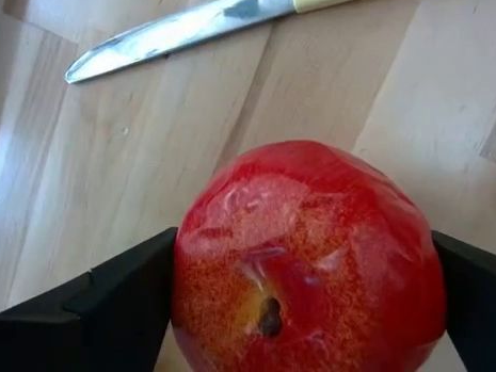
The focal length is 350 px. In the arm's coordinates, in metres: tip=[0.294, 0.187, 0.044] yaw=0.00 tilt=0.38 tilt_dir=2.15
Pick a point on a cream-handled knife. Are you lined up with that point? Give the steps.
Cream-handled knife: pixel (257, 4)
Going straight down, the gripper lands at: (302, 243)
Offset right in the picture ≈ -0.021 m
Offset up in the picture ≈ 0.088 m
Picture right, in the arm's axes = (cos(yaw), sin(yaw)) = (cos(0.00), sin(0.00)) = (1.000, 0.000)
Picture up, in the arm's axes = (-sin(yaw), cos(yaw)) = (0.000, 1.000)
Move = offset right × picture right + offset up × picture up = -0.021 × (1.000, 0.000) + 0.088 × (0.000, 1.000) = (-0.021, 0.088) m
Target = tip + move = (0.294, 0.187) + (-0.021, 0.088) = (0.273, 0.275) m
Distance to move = √((-0.021)² + 0.088²) = 0.090 m
Lined up (within 0.02 m)? 0.090 ≥ 0.02, so no
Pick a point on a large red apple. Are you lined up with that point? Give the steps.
Large red apple: pixel (308, 293)
Going straight down, the gripper lands at: (302, 243)
Offset right in the picture ≈ 0.006 m
Offset up in the picture ≈ -0.004 m
Picture right, in the arm's axes = (cos(yaw), sin(yaw)) = (cos(0.00), sin(0.00)) = (1.000, 0.000)
Picture up, in the arm's axes = (-sin(yaw), cos(yaw)) = (0.000, 1.000)
Move = offset right × picture right + offset up × picture up = 0.006 × (1.000, 0.000) + (-0.004) × (0.000, 1.000) = (0.006, -0.004) m
Target = tip + move = (0.294, 0.187) + (0.006, -0.004) = (0.300, 0.183) m
Distance to move = √(0.006² + (-0.004)²) = 0.007 m
Lined up (within 0.02 m)? 0.007 < 0.02, so yes
